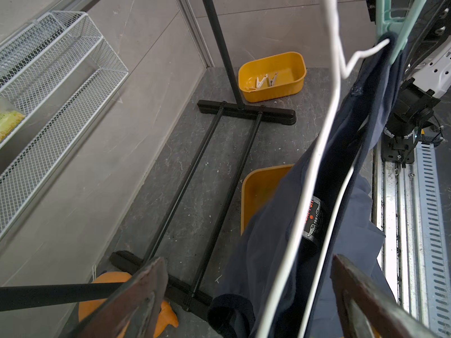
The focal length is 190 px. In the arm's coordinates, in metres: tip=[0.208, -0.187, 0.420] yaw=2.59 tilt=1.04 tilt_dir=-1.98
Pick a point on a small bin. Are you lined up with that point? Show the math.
Small bin: pixel (259, 186)
Spot straight below the gripper: (291, 283)
Error right in the image ≈ -0.058 m
Error up in the image ≈ 0.222 m
Image right, in the arm's axes = (cos(yaw), sin(yaw)) = (cos(2.59), sin(2.59)) = (-0.852, 0.524)
Image up, in the arm's axes = (-sin(yaw), cos(yaw)) = (-0.524, -0.852)
Move = error right × image right + error up × image up = -0.058 × (-0.852, 0.524) + 0.222 × (-0.524, -0.852) = (-0.067, -0.220) m
Goal = tip + move = (0.208, -0.187) + (-0.067, -0.220) = (0.141, -0.407) m
Length of the move = √((-0.067)² + (-0.220)²) = 0.230 m
Lined up (within 0.02 m)? 0.230 ≥ 0.02, so no
